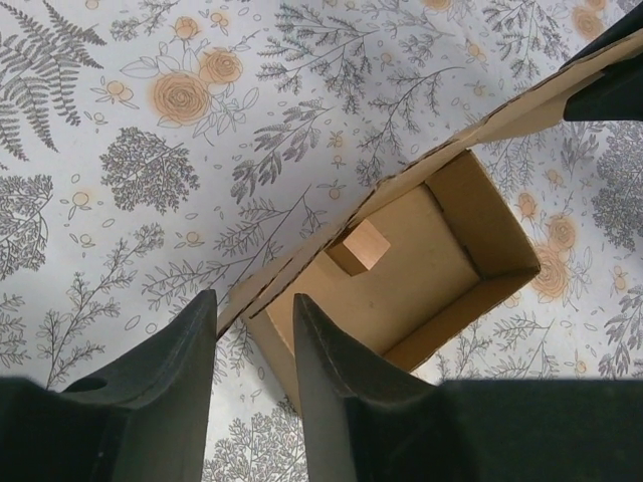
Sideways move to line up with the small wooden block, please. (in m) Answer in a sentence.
The TCP must translate sideways to align with the small wooden block, by 0.07 m right.
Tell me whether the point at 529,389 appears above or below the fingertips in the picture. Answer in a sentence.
The point at 529,389 appears below the fingertips in the picture.
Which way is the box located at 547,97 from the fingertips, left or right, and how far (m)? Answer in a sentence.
The lateral move that lines the hand up with the box located at 547,97 is 0.15 m right.
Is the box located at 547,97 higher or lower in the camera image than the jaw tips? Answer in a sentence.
In the camera image, the box located at 547,97 appears higher than the jaw tips.
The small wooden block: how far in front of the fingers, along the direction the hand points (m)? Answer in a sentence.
The small wooden block lies ahead of the gripper tips, along the gripper axis, by 0.10 m.
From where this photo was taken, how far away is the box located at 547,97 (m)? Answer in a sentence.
Measured from the camera, the box located at 547,97 is 0.22 m away.
